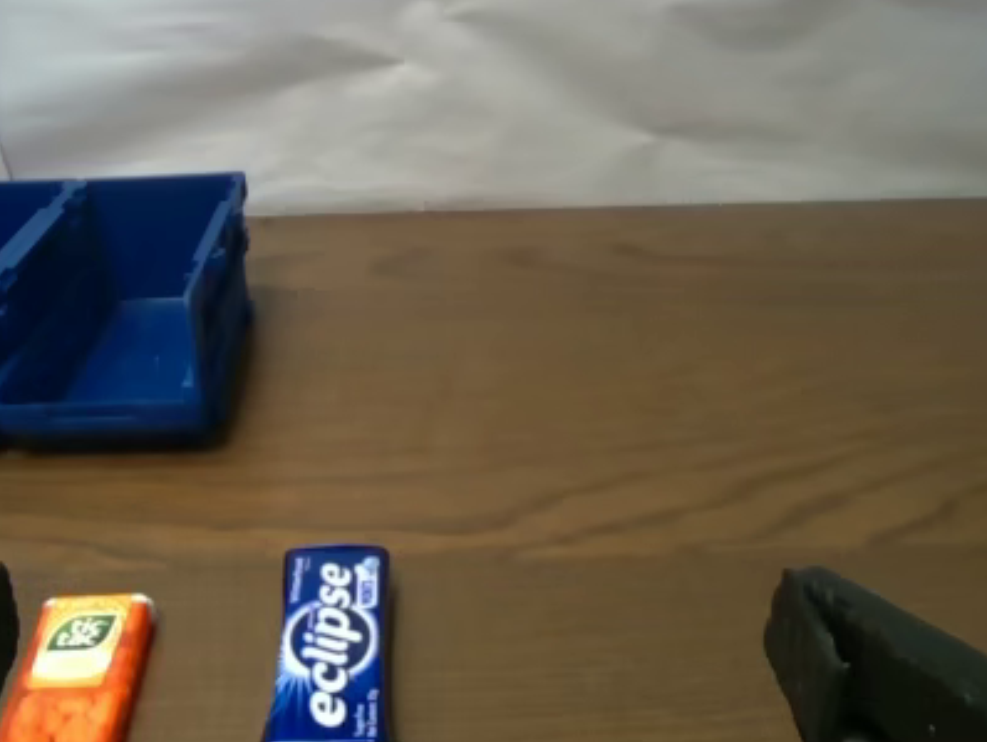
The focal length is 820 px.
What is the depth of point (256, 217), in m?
0.612
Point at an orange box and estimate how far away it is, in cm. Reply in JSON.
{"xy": [75, 686], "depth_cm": 25.8}
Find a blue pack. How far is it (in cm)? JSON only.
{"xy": [331, 698], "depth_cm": 24.6}
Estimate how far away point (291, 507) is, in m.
0.346
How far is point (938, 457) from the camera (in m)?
0.363
